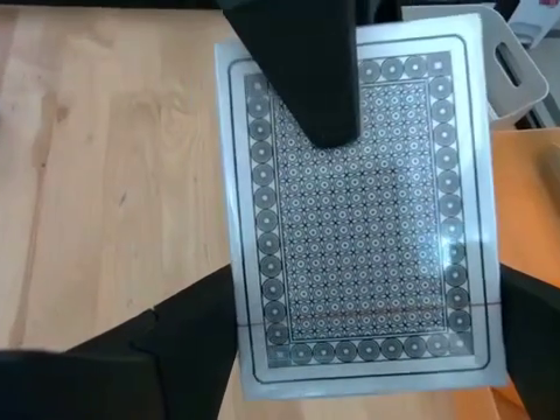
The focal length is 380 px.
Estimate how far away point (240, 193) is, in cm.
9.6
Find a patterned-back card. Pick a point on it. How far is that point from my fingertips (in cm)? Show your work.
Where the fingertips would meet: at (363, 276), depth ≈ 10.9 cm
Patterned-back card: at (363, 229), depth ≈ 9.6 cm
Forward = object depth − fingertip depth = 9.6 − 10.9 = -1.3 cm
Right of the fingertips ≈ -0.1 cm
Down from the fingertips ≈ -1.4 cm
Straight-line distance = √(forward² + right² + down²) = √((-1.3)² + (-0.1)² + (-1.4)²) = 1.9 cm
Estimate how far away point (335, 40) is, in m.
0.079
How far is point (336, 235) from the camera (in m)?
0.096
